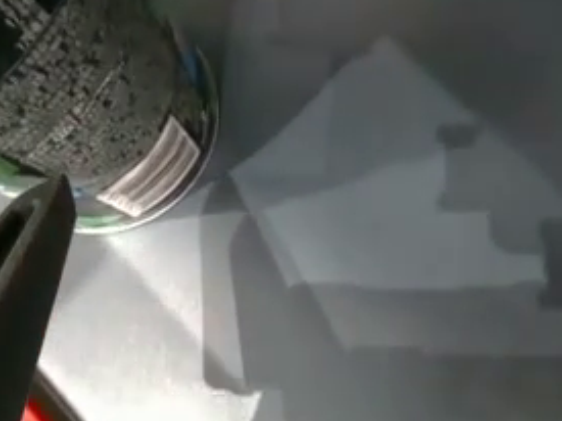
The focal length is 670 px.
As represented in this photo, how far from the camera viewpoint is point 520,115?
208mm

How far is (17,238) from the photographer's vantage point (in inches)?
4.15

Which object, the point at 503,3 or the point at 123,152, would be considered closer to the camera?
the point at 123,152

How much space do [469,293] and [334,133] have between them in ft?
0.210

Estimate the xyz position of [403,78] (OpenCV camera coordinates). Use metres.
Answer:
(0.039, -0.042, 0.214)

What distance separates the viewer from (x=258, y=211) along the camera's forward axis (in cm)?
20.8

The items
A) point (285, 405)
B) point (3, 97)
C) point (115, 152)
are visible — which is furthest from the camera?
point (285, 405)

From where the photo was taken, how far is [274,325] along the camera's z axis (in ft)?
0.655

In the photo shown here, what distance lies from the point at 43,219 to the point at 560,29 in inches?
6.89

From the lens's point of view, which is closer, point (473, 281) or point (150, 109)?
point (150, 109)

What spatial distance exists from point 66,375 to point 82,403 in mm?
10

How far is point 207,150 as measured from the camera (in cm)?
20.8

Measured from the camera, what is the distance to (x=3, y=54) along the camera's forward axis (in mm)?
104

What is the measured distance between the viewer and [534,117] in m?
0.207

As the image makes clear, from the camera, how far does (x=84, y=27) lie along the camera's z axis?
11.8 cm

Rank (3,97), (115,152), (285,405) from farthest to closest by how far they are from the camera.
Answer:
(285,405)
(115,152)
(3,97)

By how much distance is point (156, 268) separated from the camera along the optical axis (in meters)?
0.207

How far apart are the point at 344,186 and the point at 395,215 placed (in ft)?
0.059

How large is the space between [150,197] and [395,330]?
0.266ft

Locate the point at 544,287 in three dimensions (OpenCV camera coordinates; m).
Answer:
(0.077, 0.023, 0.195)

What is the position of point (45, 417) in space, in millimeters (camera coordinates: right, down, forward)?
(-71, 63, 200)

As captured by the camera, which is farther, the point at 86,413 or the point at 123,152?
the point at 86,413

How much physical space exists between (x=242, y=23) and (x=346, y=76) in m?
0.040
